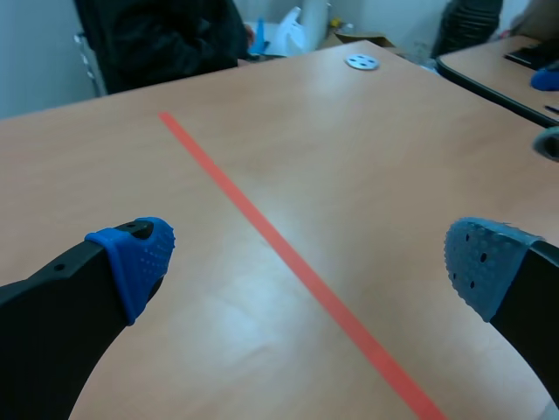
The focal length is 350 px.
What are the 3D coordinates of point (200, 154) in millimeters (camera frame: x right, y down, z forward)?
(-111, -85, 467)

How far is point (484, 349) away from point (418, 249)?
0.12 meters

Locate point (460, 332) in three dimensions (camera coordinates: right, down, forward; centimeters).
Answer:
(17.2, 11.1, 32.9)

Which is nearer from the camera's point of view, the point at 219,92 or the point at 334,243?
the point at 334,243

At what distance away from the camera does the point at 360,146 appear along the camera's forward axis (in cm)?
50.5

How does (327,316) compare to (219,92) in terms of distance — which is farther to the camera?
(219,92)

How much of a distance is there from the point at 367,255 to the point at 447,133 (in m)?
0.30

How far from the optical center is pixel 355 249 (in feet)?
1.26

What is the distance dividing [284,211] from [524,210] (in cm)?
31.8

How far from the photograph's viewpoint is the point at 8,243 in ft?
1.15

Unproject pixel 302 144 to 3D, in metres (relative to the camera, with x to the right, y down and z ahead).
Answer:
(0.029, -0.104, 0.497)

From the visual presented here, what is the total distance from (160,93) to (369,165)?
0.35m

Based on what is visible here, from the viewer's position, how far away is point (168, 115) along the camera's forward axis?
0.52m

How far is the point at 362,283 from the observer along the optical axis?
357 mm

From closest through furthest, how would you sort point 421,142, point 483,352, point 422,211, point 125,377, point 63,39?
point 125,377 → point 483,352 → point 422,211 → point 421,142 → point 63,39

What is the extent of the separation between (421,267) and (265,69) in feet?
1.48

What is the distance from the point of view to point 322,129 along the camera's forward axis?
52.5cm

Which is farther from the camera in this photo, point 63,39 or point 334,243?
point 63,39

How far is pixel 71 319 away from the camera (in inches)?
2.90

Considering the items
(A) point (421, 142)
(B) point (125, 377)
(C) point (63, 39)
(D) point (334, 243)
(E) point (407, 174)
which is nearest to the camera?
(B) point (125, 377)

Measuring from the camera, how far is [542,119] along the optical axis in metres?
0.65

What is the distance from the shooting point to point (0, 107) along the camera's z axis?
0.82 m

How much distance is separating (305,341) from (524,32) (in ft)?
3.84
